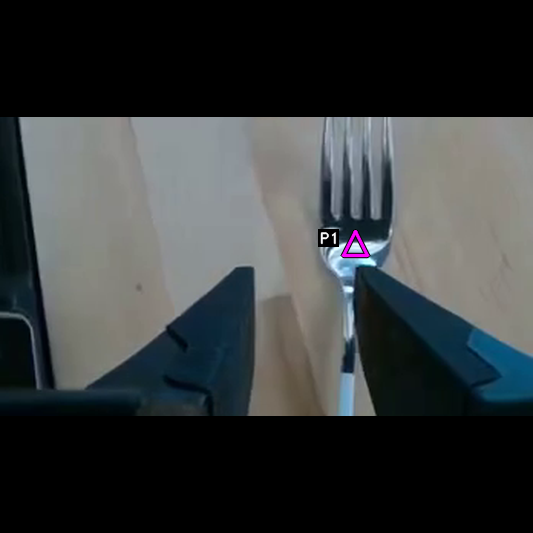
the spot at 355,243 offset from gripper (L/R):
right 2.1 cm
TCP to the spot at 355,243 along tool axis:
6.0 cm
